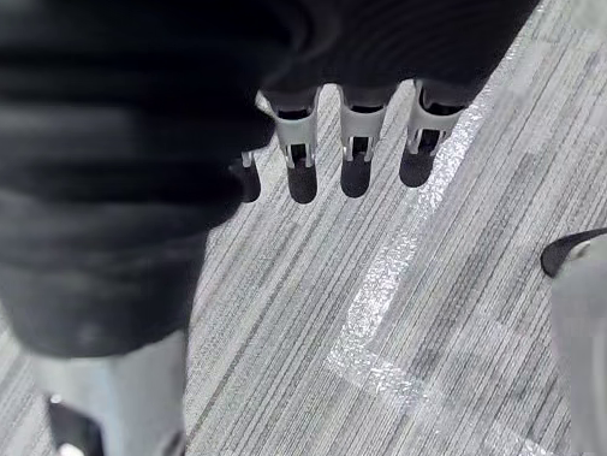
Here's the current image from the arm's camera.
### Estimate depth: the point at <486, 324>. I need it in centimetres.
52.6 centimetres.

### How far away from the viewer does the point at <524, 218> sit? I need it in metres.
0.551 metres.

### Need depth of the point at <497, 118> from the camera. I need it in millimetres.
605 millimetres.

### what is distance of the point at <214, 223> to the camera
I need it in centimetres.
6.2 centimetres.

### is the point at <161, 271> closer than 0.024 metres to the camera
Nope.

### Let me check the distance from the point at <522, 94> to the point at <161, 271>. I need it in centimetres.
69.6 centimetres.

